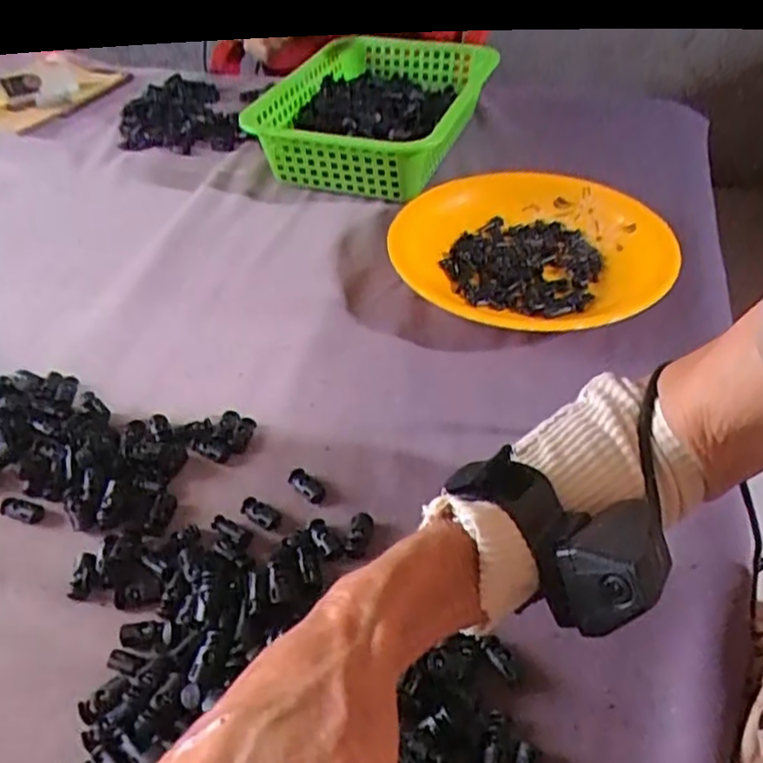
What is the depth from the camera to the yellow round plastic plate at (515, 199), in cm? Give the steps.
Edges: (386, 249), (681, 249)
Actual size across the view: about 27.2 cm
Apparent size = 681 - 386 = 295 px
Focal length: about 690 px
Depth = focal length * actual size / apparent size = 690 * 27.2 / 295 = 63.6 cm
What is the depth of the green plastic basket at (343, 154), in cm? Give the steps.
Edges: (242, 110), (460, 135)
Actual size across the view: about 26.5 cm
Apparent size = sqrt((460 - 242)^2 + (135 - 110)^2) = 219 px
Depth = focal length * actual size / apparent size = 690 * 26.5 / 219 = 83.5 cm
